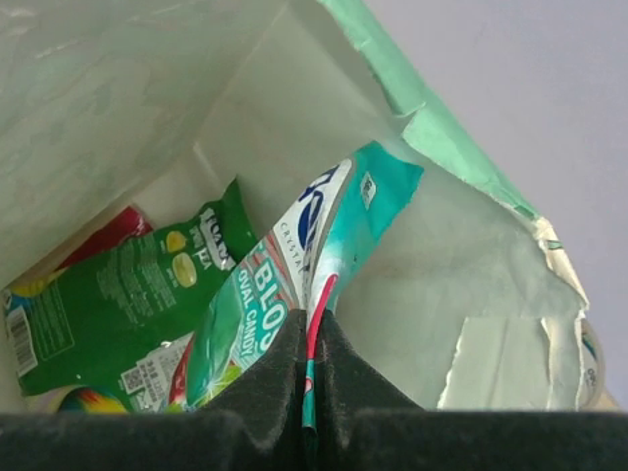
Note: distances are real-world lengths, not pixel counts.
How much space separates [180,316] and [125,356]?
3.6cm

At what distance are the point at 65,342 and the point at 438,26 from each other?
345 mm

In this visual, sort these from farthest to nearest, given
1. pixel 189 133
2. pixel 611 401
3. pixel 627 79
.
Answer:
1. pixel 611 401
2. pixel 627 79
3. pixel 189 133

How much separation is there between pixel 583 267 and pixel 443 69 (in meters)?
0.21

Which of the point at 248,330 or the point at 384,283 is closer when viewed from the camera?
the point at 248,330

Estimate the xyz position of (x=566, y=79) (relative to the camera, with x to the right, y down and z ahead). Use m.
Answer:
(0.179, -0.110, 0.375)

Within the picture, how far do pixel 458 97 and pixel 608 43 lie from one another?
122mm

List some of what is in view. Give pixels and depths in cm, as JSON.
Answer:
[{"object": "green packet", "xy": [125, 290], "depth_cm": 28.7}, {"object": "teal packet", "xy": [333, 250], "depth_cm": 14.3}, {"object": "bag", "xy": [78, 109], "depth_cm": 18.9}]

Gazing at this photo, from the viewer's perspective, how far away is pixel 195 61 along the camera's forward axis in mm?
225

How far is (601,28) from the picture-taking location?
340 mm

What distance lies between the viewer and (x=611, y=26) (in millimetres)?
336

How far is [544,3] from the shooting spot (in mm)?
354

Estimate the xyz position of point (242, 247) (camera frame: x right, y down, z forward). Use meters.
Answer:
(-0.039, 0.007, 0.285)

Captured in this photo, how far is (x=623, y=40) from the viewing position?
0.34 metres

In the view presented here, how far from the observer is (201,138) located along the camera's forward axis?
319 millimetres

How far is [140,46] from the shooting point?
0.605ft

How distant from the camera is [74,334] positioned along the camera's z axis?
11.13 inches

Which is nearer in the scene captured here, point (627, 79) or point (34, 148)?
point (34, 148)
